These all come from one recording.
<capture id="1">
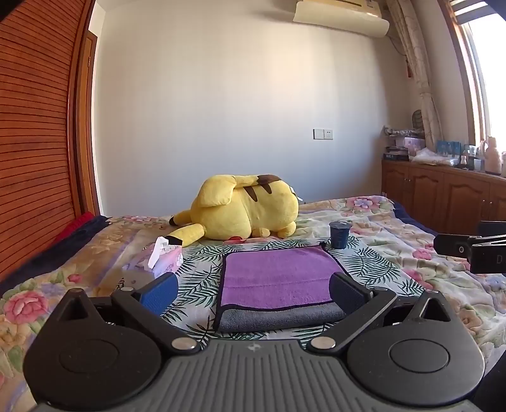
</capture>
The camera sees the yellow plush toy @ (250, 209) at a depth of 82 cm.
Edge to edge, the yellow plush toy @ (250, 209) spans 22 cm.
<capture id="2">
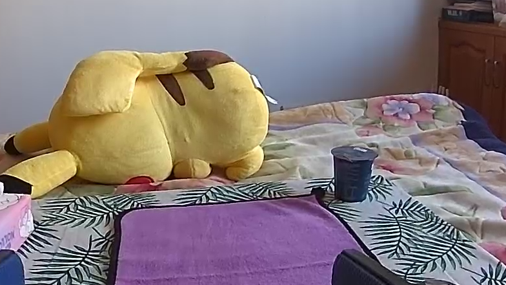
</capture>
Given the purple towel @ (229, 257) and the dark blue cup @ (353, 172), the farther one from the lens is the dark blue cup.
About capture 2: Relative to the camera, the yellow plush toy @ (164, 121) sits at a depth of 82 cm.
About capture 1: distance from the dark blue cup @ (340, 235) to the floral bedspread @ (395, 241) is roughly 26 cm
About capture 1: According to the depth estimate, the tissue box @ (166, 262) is 50 cm from the camera.
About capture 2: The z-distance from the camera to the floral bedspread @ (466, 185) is 72 cm.
